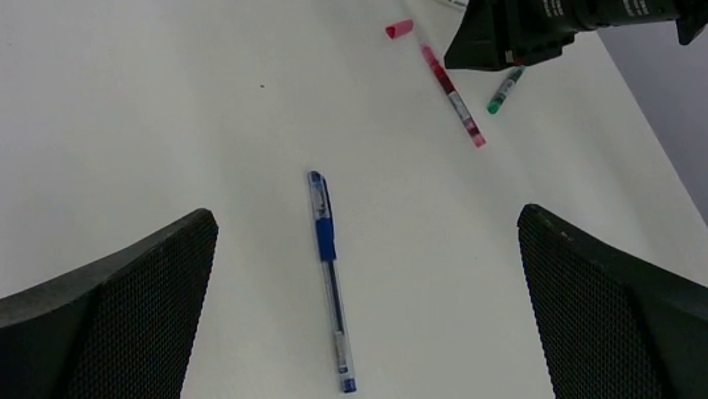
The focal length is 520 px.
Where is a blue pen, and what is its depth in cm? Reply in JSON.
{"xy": [322, 207], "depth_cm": 36.8}
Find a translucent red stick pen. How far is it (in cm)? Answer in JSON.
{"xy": [428, 51], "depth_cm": 51.6}
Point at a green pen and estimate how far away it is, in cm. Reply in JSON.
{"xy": [507, 88], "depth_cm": 55.6}
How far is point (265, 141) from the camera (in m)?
0.373
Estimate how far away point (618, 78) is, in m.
0.726
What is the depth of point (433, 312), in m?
0.387
